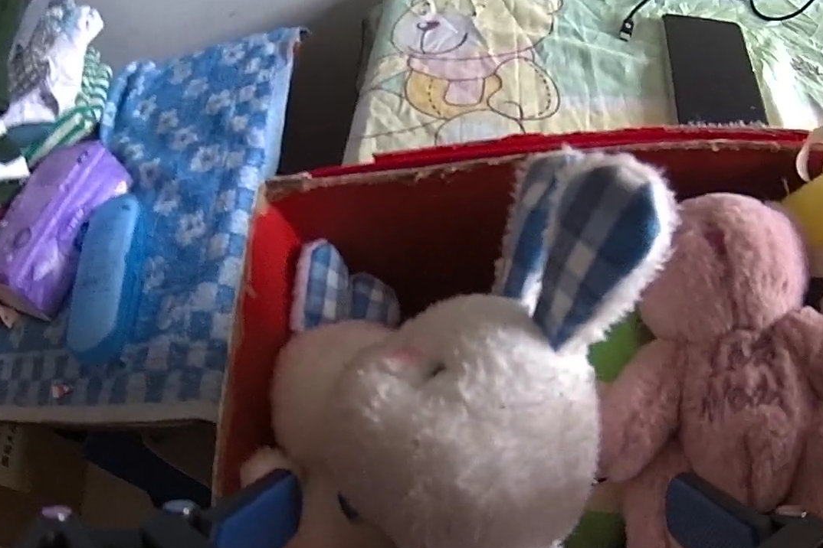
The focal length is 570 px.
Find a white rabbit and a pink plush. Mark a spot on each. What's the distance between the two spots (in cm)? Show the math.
White rabbit: pixel (460, 428), depth ≈ 12.6 cm
Pink plush: pixel (736, 396), depth ≈ 15.6 cm
Offset in the image plane ≈ 7.9 cm
Depth offset = 15.6 - 12.6 = 3.0 cm
Distance = √(offset in the image plane² + depth offset²) = √(7.9² + 3.0²) = 8.5 cm
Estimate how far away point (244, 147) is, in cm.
42.7
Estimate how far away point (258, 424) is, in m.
0.193
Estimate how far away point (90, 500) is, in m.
1.068
